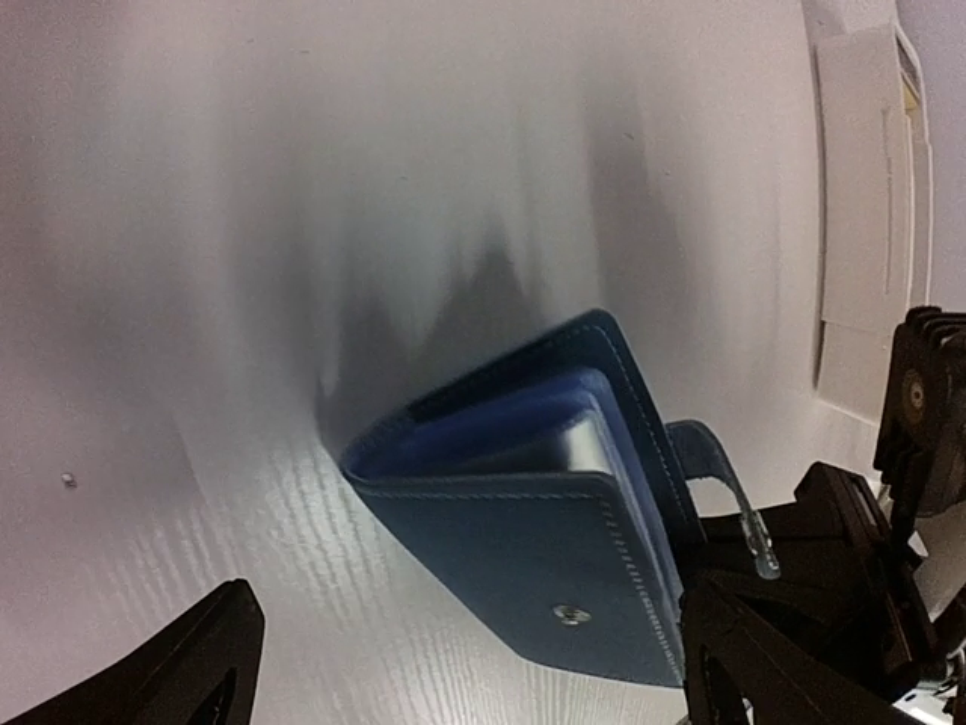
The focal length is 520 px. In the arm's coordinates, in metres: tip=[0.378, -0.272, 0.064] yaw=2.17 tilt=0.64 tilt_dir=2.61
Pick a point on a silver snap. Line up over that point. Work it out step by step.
Silver snap: at (571, 615)
Spot straight below the gripper: (357, 511)
Error right in the picture ≈ 0.041 m
Error up in the picture ≈ -0.025 m
Picture right, in the arm's axes = (cos(yaw), sin(yaw)) = (cos(2.17), sin(2.17)) = (-0.564, 0.826)
Picture up, in the arm's axes = (-sin(yaw), cos(yaw)) = (-0.826, -0.564)
Move = error right * picture right + error up * picture up = 0.041 * (-0.564, 0.826) + (-0.025) * (-0.826, -0.564) = (-0.002, 0.048) m
New position = tip + move = (0.378, -0.272) + (-0.002, 0.048) = (0.376, -0.224) m
Length of the move = sqrt((-0.002)^2 + 0.048^2) = 0.048 m
Lined up before moving (within 0.02 m)? 0.048 >= 0.02, so no
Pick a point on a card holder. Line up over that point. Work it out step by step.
Card holder: at (554, 520)
Spot straight below the gripper: (357, 511)
Error right in the picture ≈ 0.023 m
Error up in the picture ≈ 0.016 m
Picture right, in the arm's axes = (cos(yaw), sin(yaw)) = (cos(2.17), sin(2.17)) = (-0.564, 0.826)
Picture up, in the arm's axes = (-sin(yaw), cos(yaw)) = (-0.826, -0.564)
Move = error right * picture right + error up * picture up = 0.023 * (-0.564, 0.826) + 0.016 * (-0.826, -0.564) = (-0.026, 0.010) m
New position = tip + move = (0.378, -0.272) + (-0.026, 0.010) = (0.352, -0.262) m
Length of the move = sqrt((-0.026)^2 + 0.010^2) = 0.028 m
Lined up before moving (within 0.02 m)? 0.028 >= 0.02, so no
